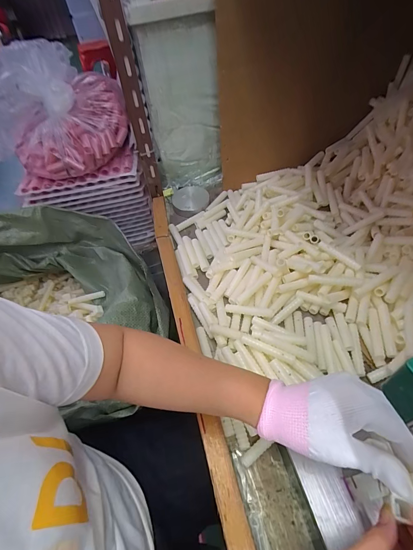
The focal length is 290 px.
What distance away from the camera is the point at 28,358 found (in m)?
0.23

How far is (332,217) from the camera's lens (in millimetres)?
602

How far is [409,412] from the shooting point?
0.455 feet

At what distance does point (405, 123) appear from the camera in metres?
0.59

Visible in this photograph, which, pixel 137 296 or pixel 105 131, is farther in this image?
pixel 105 131

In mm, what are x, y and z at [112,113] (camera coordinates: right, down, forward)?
(-239, -412, 732)

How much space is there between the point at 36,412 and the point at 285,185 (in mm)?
602

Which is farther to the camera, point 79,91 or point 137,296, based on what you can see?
point 79,91

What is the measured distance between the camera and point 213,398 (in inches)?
11.67

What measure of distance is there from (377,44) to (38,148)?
0.78 meters

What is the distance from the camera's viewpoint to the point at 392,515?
9.53 inches

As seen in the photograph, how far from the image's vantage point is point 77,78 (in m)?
0.76

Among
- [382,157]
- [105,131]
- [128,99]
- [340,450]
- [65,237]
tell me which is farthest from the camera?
[65,237]

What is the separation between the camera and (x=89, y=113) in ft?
2.36

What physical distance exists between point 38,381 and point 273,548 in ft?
0.98

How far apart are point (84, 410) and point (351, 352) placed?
1.382 ft

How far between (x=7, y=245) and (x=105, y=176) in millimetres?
291

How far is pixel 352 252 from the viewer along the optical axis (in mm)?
513

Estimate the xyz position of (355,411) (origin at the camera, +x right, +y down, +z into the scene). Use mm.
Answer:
(120, 109, 231)

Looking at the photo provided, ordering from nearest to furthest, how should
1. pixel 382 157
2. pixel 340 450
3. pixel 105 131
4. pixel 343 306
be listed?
pixel 340 450
pixel 343 306
pixel 382 157
pixel 105 131

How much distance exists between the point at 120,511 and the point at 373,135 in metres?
0.81

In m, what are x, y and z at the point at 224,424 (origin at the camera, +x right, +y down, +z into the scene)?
(0.024, 0.195, 0.374)

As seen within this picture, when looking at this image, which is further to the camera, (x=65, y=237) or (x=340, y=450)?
(x=65, y=237)
